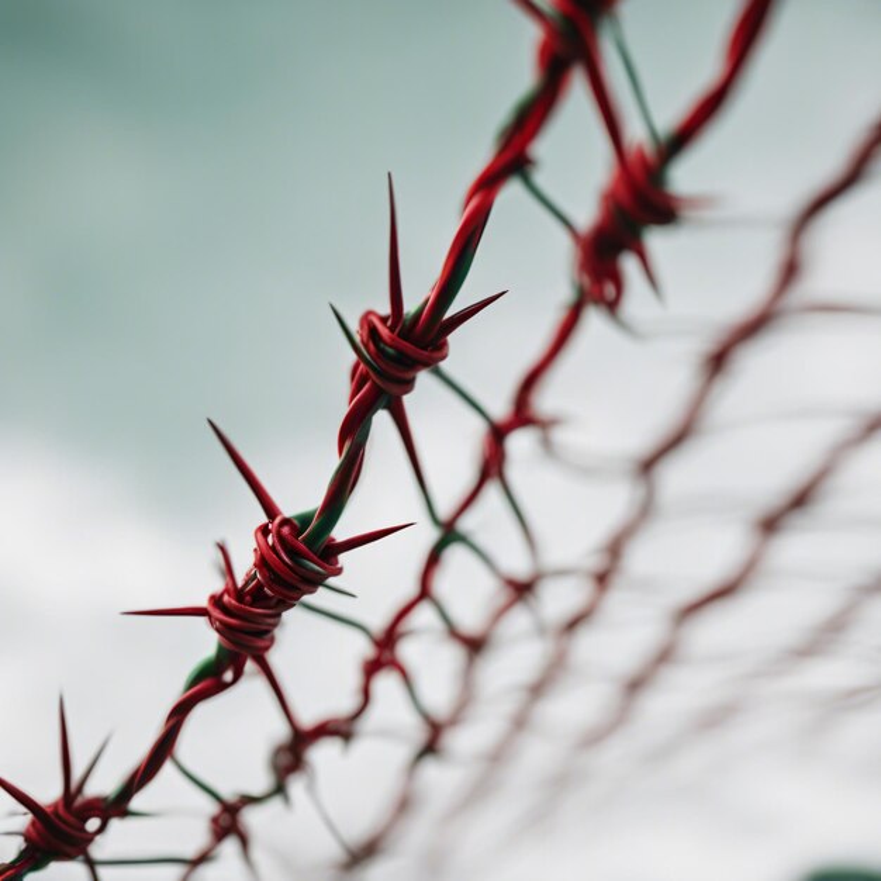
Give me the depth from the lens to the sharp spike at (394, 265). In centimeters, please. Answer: 14.4 cm
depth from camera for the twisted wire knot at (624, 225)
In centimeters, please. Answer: 16.6 cm
